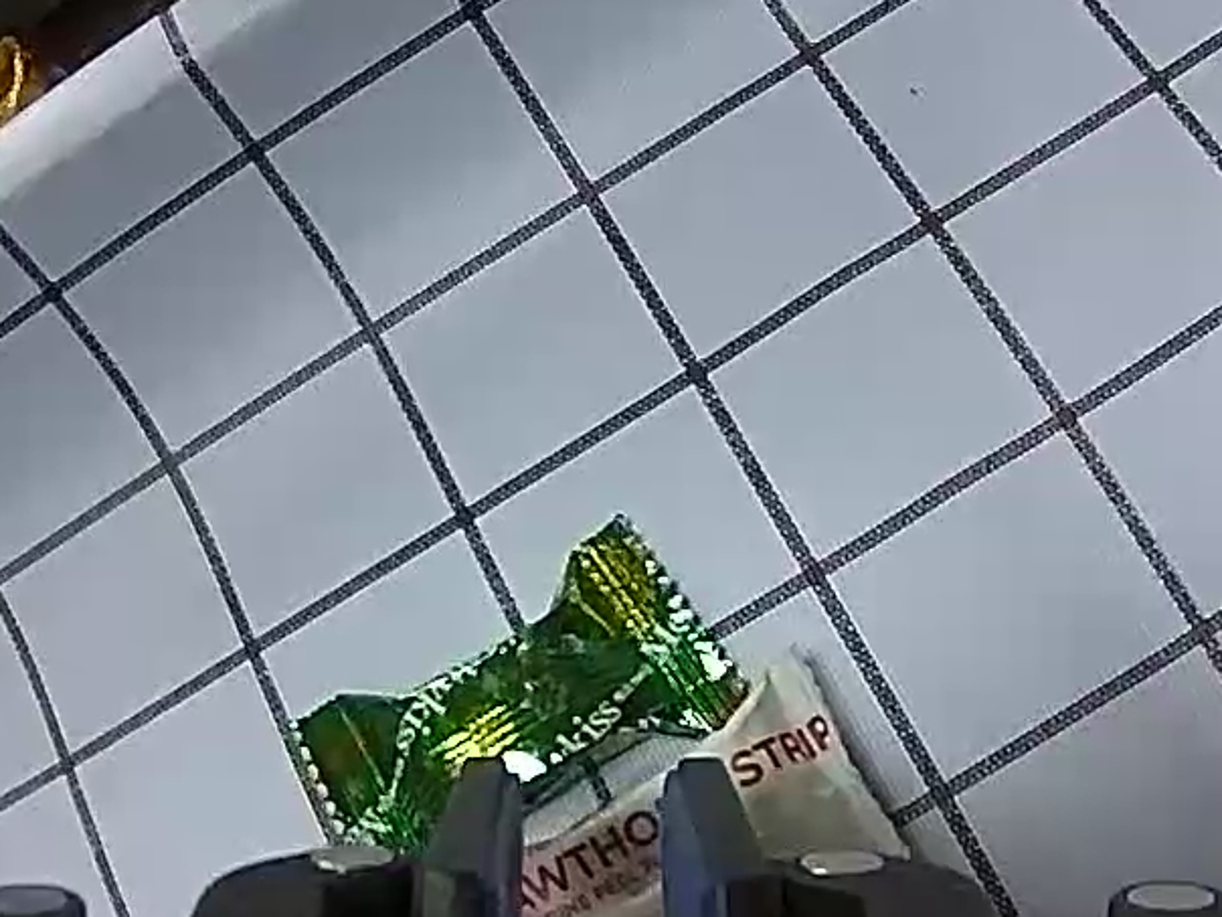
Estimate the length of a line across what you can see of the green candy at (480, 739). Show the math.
True span ≈ 5.7 cm
Edge pixels: (343, 825), (691, 607)
Apparent span = √((691 − 343)² + (825 − 607)²) = 411 px
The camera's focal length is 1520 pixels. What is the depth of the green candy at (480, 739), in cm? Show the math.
Distance from the camera = focal length × true span / apparent span = 1520 × 5.7 / 411 = 21.1 cm
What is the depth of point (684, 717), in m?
0.197
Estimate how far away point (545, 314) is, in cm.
22.8
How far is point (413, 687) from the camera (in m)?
0.219
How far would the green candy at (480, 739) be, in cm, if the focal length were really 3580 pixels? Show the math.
Distance from the camera = focal length × true span / apparent span = 3580 × 5.7 / 411 = 49.6 cm
